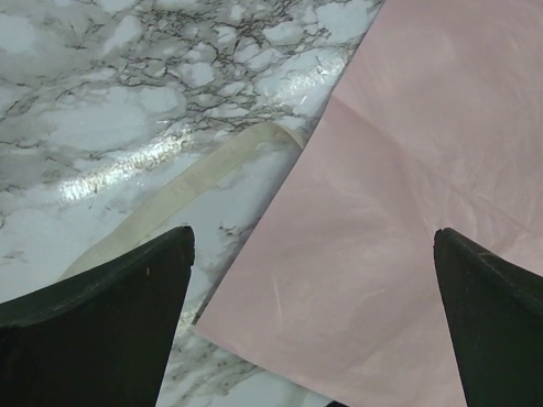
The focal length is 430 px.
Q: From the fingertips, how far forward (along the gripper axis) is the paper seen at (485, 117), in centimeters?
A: 30.3 centimeters.
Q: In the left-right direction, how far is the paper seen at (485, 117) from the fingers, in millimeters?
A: Right: 189 millimeters.
